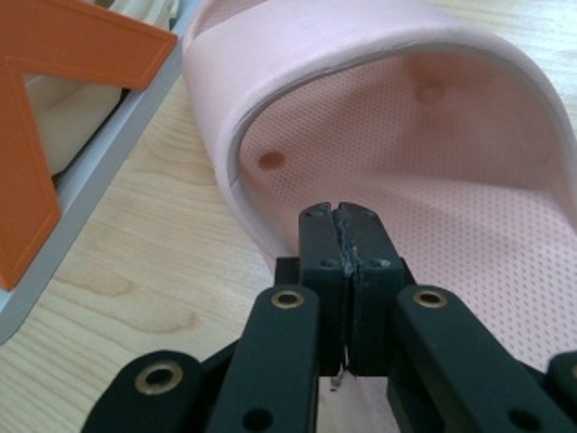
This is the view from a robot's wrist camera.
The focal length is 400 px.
### How far away does the surface at 394,175 sit from the point where this was shot? Use a full sentence.
Measured from the camera, the surface at 394,175 is 16.2 centimetres away.

### Could you estimate how far the surface at 66,401 is from the camera? Use a full sentence.
The distance between the camera and the surface at 66,401 comes out to 15.5 centimetres.

### farther from camera: the pink slipper seen at 466,181 or the surface at 128,197? Use a full sentence.
Comparing how far the pink slipper seen at 466,181 and the surface at 128,197 are from the camera, the farther is the surface at 128,197.

### How far is the surface at 377,304 located from the surface at 68,293? Use a full sentence.
Measured in 3D, the distance from the surface at 377,304 to the surface at 68,293 is 15.0 centimetres.

### The surface at 552,317 and the surface at 133,310: which of them is farther from the lens? Use a full sentence.
As for the surface at 552,317 and the surface at 133,310, the farther away is the surface at 133,310.

### From this vantage point, how far off is the surface at 68,293? Use a full sentence.
The distance between the lens and the surface at 68,293 is 17.5 centimetres.

### The surface at 377,304 is how far from the camera? Use a full sentence.
Relative to the camera, the surface at 377,304 sits at a depth of 7.8 centimetres.

